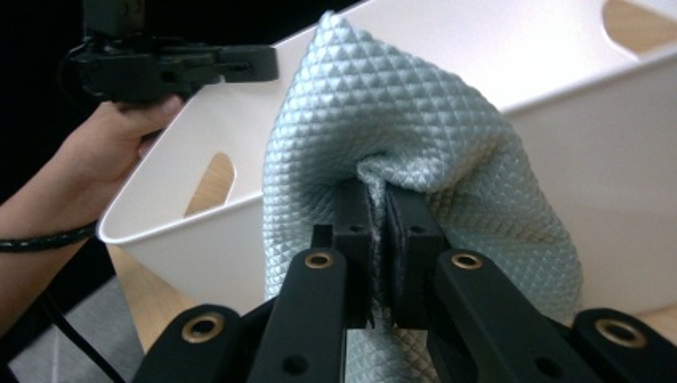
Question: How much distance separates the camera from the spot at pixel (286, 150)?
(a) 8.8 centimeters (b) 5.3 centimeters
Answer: a

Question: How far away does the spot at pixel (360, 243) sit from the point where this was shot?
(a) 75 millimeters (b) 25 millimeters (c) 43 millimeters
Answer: a

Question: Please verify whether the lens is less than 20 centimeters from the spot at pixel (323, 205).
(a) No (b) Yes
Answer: b

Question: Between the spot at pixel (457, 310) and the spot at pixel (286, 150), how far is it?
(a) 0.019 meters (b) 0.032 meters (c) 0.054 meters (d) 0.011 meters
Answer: c

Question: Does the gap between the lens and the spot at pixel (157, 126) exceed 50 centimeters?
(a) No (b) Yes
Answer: a

